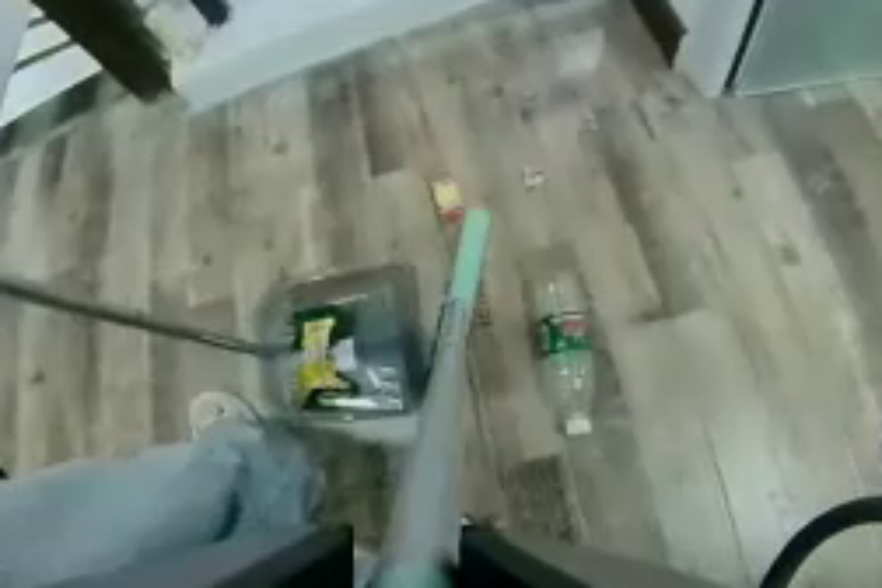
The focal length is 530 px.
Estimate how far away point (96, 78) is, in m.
1.434
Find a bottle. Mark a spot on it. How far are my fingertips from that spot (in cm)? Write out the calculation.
Where the fingertips would meet: pixel (376, 528), depth ≈ 10.7 cm
Bottle: pixel (561, 334), depth ≈ 83.2 cm
Forward = object depth - fingertip depth = 83.2 - 10.7 = 72.5 cm
Right of the fingertips ≈ 25.3 cm
Down from the fingertips ≈ 3.5 cm
Total distance = √(forward² + right² + down²) = √(72.5² + 25.3² + 3.5²) = 76.9 cm
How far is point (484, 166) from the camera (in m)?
0.989
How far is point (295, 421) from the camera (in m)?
0.911
